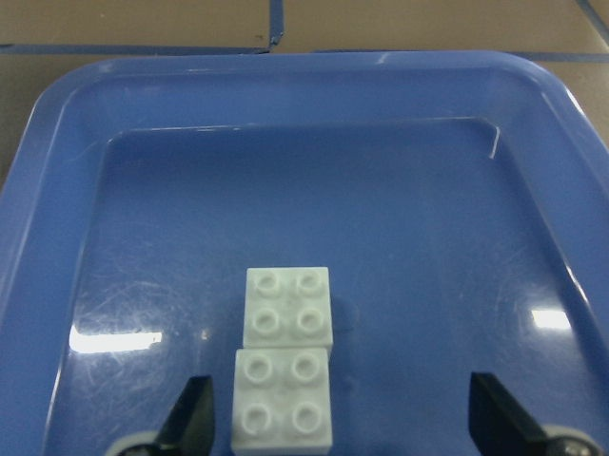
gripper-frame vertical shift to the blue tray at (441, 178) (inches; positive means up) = +3.1
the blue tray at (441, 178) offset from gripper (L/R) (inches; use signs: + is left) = -2.3
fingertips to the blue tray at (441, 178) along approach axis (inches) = 3.1
